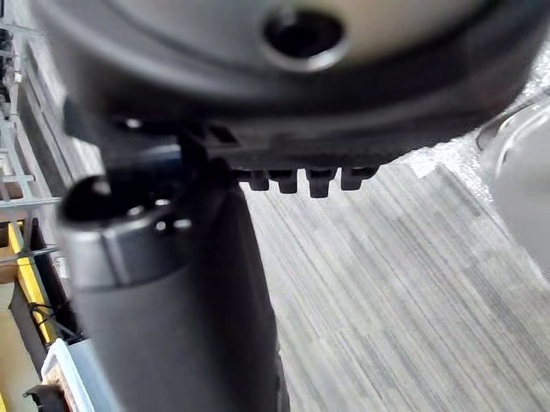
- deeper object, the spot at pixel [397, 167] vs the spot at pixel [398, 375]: the spot at pixel [398, 375]
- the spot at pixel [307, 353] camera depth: 37.3 in
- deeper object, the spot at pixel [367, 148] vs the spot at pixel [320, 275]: the spot at pixel [320, 275]
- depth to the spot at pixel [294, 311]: 37.0 in
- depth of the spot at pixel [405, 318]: 27.8 in
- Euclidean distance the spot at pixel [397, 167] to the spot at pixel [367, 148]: 24.9 in
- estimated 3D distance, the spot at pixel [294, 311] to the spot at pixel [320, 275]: 7.8 in
